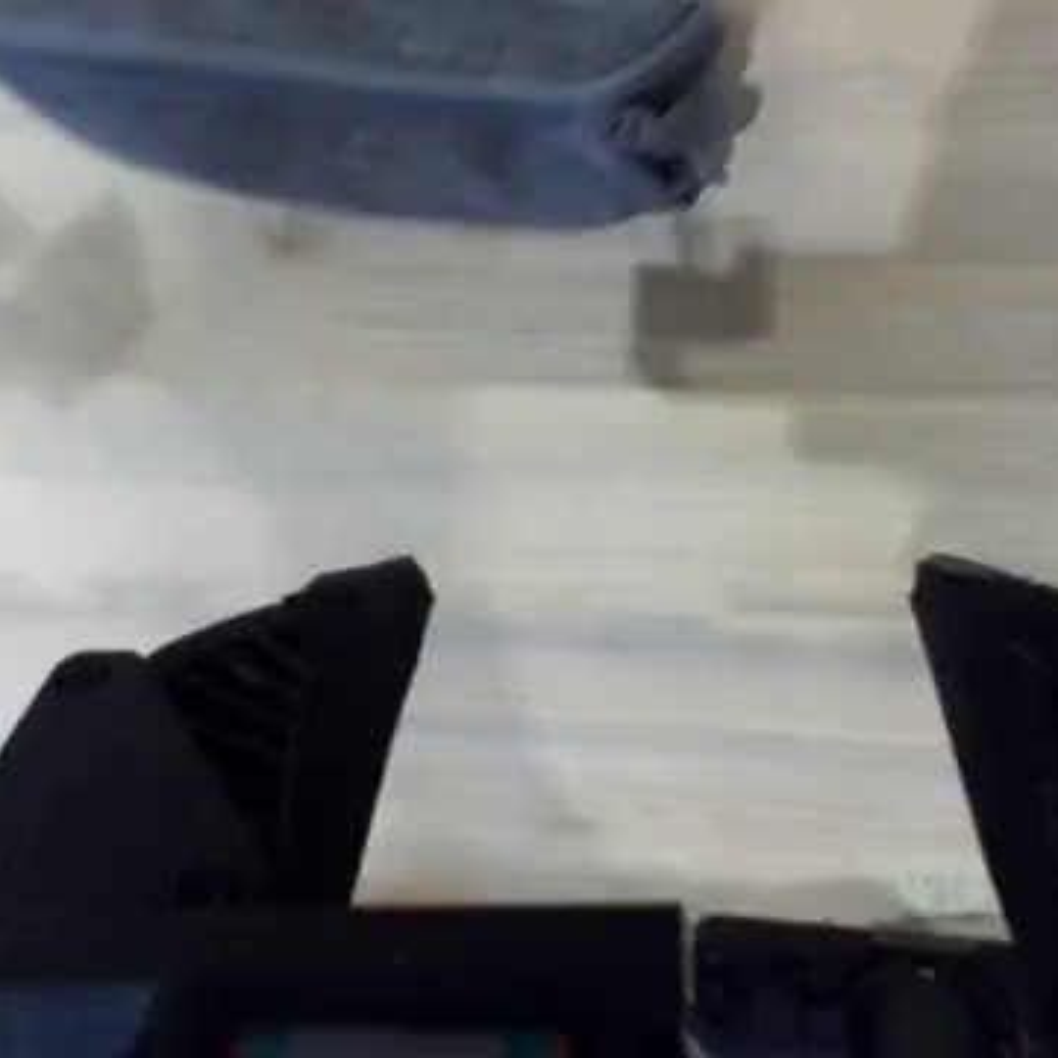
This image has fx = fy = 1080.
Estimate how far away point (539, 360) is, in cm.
39.6
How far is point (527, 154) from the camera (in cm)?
31.2
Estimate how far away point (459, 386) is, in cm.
40.5
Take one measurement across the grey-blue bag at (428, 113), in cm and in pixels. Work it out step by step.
Actual size: about 20.5 cm
Edges: (45, 113), (724, 113)
Apparent size = 724 - 45 = 679 px
